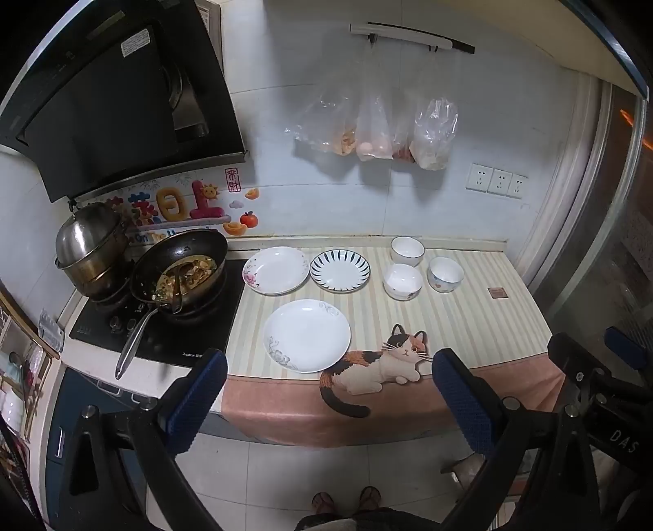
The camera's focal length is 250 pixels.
**Question:** i need the depth for the point at 201,93
**Answer:** The camera sees the point at 201,93 at a depth of 37.2cm.

**Question:** depth from camera for the point at 177,275
**Answer:** Relative to the camera, the point at 177,275 sits at a depth of 57.9cm.

**Question:** Pick the nearer of the point at 388,341 and the point at 214,205.
**Answer:** In the comparison between the point at 388,341 and the point at 214,205, the closer to the camera is the point at 388,341.

**Question:** Which has the lower depth value, the point at 359,483 or the point at 403,395?
**Answer:** Between the point at 359,483 and the point at 403,395, the lens is nearest to the point at 403,395.

**Question:** Camera-to-point at 489,229 range?
**Answer:** Seen from the camera, the point at 489,229 lies at a depth of 80.8cm.

